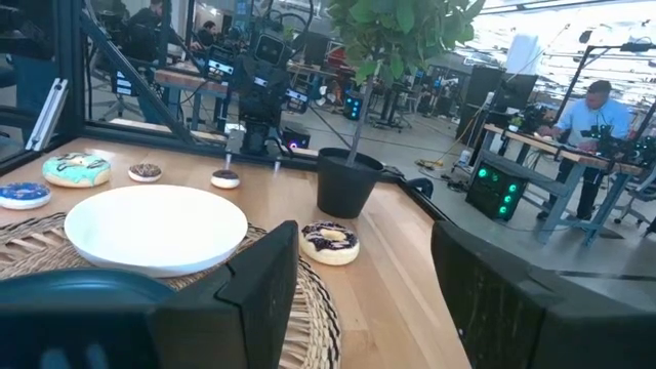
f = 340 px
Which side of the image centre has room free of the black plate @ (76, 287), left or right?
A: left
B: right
B
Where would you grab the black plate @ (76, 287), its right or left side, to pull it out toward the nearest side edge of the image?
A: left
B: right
A
